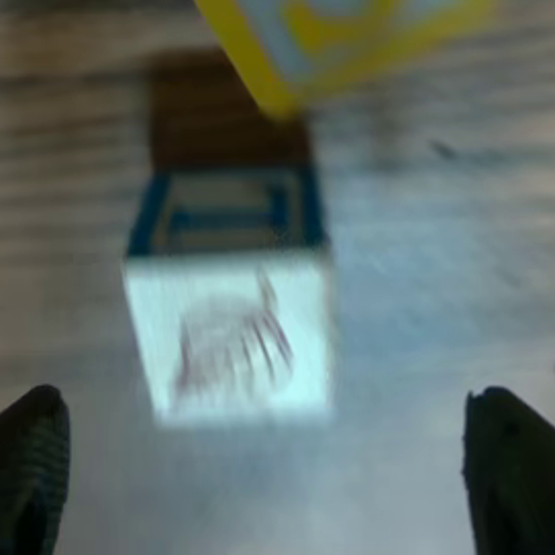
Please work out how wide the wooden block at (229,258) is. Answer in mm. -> 29 millimeters
